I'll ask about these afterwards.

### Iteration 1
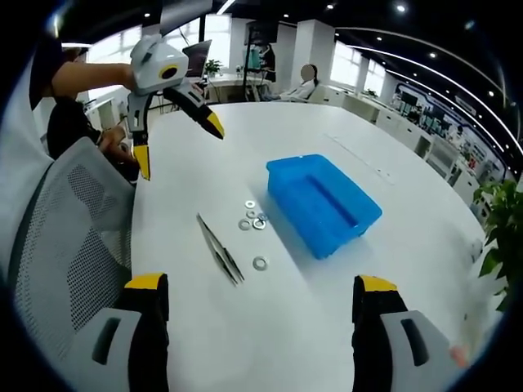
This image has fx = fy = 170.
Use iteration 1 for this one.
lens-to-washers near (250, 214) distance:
10 inches

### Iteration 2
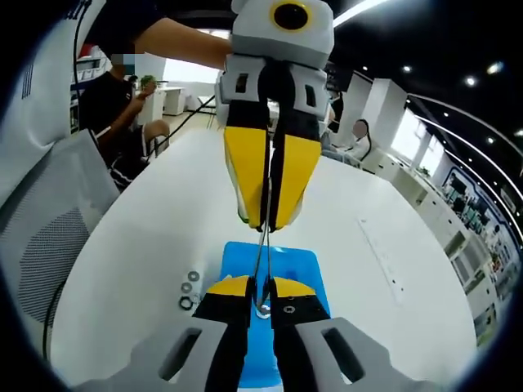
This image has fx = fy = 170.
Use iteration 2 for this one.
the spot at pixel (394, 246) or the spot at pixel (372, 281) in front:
The spot at pixel (372, 281)

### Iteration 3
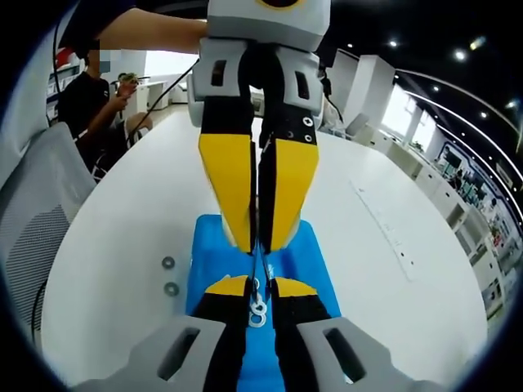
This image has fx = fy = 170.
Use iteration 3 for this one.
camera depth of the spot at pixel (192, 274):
5 inches

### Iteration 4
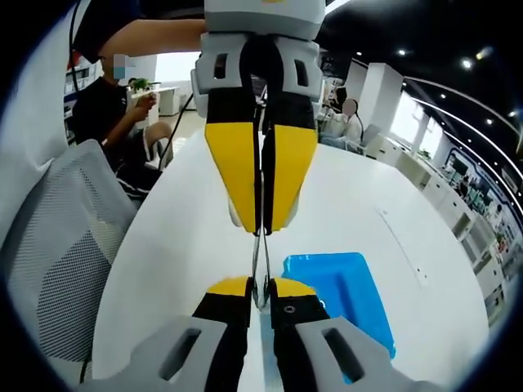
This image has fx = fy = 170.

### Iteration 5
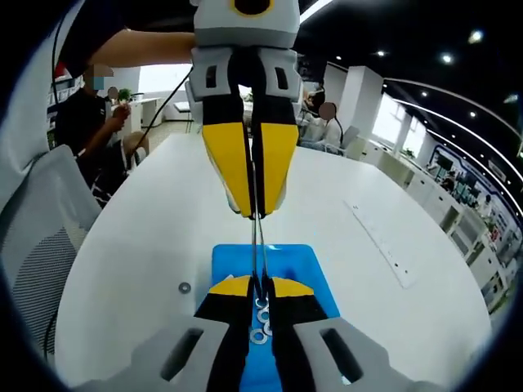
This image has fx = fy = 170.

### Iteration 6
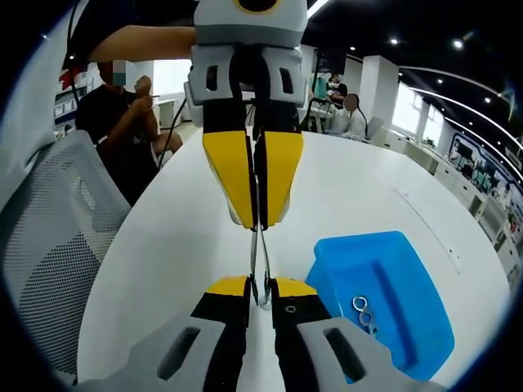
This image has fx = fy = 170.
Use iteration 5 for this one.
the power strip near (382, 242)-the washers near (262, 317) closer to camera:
The washers
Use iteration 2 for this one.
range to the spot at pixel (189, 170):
16 inches
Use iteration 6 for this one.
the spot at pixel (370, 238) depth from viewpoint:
6 inches
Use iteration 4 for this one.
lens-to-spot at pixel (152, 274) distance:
7 inches
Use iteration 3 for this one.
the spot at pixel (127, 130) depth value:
27 inches
